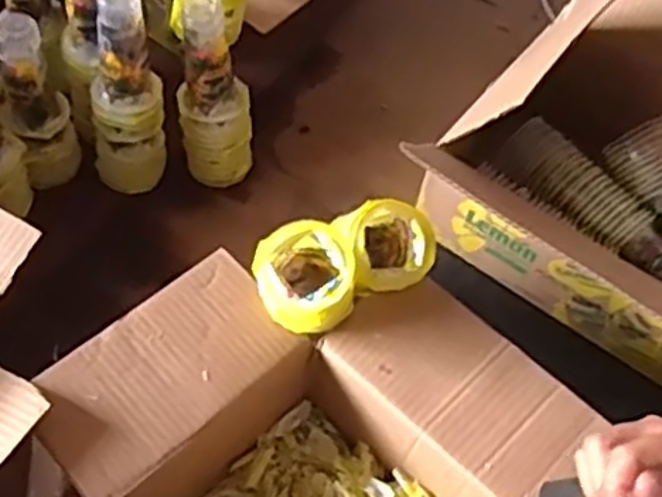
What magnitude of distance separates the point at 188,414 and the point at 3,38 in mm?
417

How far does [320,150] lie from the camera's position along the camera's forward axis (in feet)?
3.28

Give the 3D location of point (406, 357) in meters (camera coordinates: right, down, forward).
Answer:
(0.064, 0.095, 0.693)

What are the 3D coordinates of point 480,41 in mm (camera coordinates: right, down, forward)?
(192, -266, 1129)

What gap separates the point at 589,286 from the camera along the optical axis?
84.6 centimetres

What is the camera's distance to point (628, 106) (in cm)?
94.4

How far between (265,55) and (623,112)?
1.416 feet

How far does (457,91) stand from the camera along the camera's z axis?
1.06m

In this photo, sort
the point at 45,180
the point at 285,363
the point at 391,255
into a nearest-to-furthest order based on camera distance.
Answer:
the point at 285,363 → the point at 391,255 → the point at 45,180

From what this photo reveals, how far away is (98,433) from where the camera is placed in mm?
606

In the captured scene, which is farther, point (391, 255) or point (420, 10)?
point (420, 10)

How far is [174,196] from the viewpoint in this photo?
3.076 ft

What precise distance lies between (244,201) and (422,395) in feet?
1.21

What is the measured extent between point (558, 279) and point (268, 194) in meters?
0.34

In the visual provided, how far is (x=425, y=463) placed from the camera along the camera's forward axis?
0.67m

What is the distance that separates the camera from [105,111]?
0.84m

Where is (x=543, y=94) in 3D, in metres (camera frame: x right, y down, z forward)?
(0.234, -0.167, 0.954)

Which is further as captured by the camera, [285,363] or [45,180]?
[45,180]

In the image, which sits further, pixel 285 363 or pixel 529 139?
pixel 529 139

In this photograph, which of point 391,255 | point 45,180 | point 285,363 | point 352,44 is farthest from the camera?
point 352,44

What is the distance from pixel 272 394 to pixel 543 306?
33.9 centimetres

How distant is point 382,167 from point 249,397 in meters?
0.40

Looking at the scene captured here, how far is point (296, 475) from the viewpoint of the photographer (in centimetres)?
72.5
